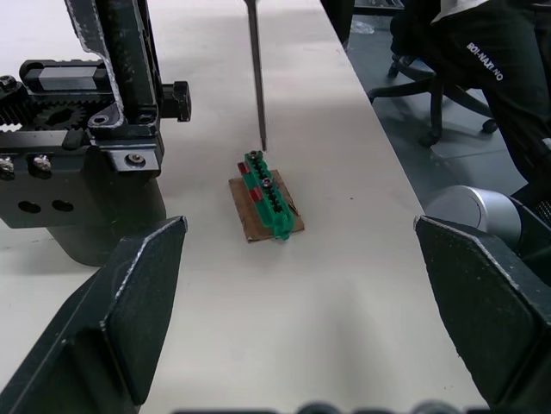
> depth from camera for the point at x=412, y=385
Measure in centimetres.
11.7 cm
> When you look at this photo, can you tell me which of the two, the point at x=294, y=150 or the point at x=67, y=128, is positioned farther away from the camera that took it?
the point at x=294, y=150
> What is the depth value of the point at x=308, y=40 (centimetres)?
28.7 cm
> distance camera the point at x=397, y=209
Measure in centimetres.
16.8 cm
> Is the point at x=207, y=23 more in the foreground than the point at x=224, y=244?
no
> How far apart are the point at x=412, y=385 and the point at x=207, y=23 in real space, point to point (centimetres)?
30.7 cm
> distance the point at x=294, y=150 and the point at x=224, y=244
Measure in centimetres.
7.2 cm
